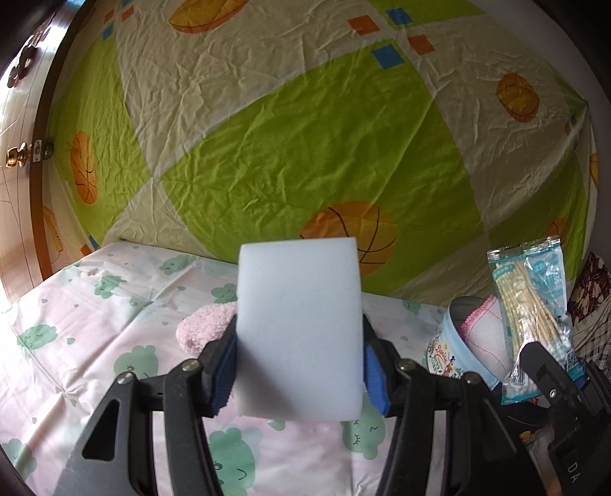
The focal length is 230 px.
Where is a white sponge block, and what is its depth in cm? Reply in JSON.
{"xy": [300, 312], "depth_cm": 9.9}
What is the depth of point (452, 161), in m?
0.266
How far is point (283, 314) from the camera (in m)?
0.100
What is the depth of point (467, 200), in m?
0.289
